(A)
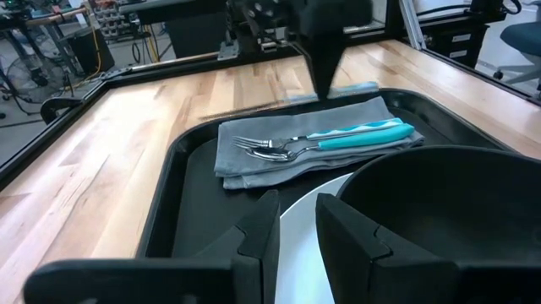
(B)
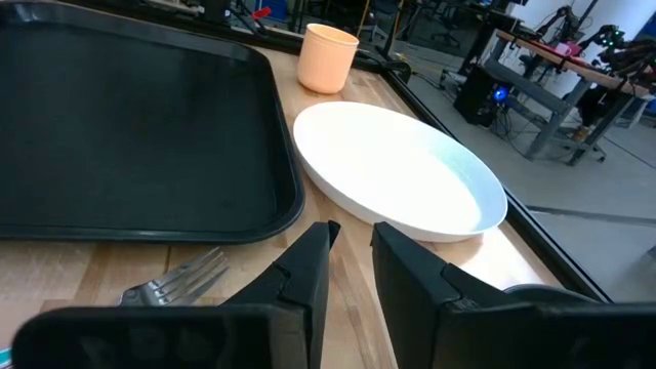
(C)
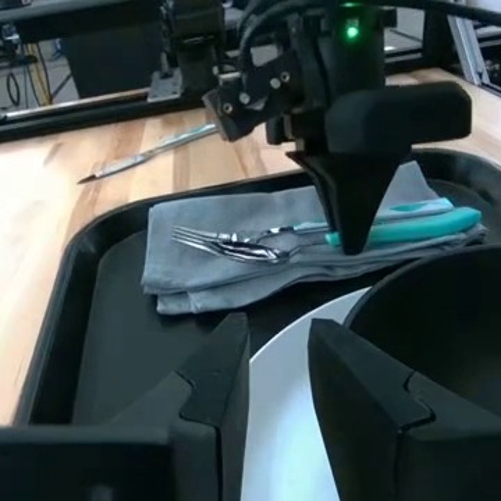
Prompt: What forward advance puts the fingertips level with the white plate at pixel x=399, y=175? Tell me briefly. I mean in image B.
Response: 30.3 centimetres ahead.

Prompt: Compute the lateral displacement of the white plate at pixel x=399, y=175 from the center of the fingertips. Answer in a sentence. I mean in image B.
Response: That's 7.9 centimetres right.

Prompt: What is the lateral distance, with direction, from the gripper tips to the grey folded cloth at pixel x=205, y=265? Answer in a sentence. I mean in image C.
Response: My estimate is 3.4 centimetres left.

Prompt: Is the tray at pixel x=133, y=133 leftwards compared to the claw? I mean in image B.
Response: yes

